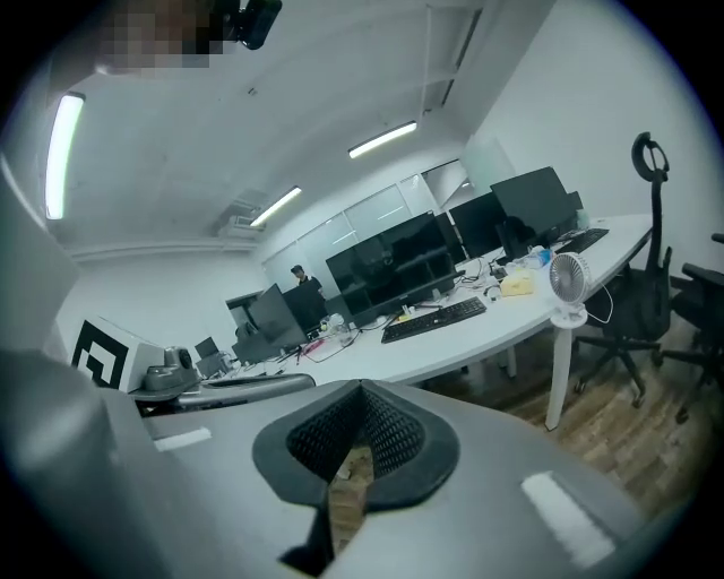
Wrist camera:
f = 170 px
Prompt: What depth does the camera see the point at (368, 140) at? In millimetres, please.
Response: 2122

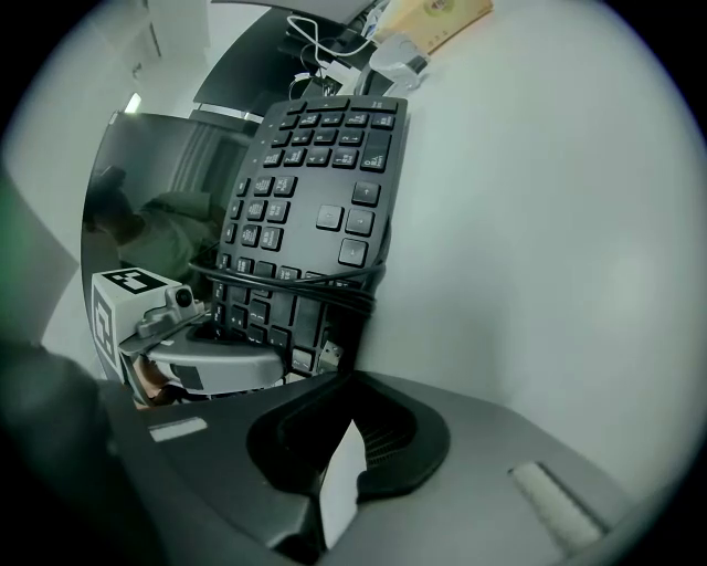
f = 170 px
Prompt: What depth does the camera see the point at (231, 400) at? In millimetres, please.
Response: 55

